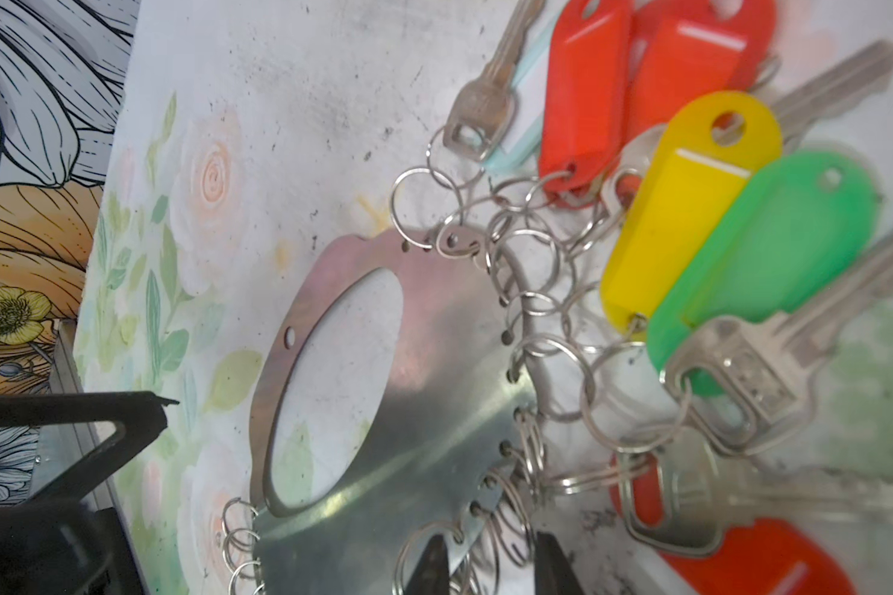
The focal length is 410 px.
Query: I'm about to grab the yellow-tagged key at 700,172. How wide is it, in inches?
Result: 0.7
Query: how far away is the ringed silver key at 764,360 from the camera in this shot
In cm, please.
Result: 8.1
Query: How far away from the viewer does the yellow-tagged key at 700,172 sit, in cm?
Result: 8.1
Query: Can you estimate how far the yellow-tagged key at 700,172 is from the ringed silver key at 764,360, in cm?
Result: 3.7
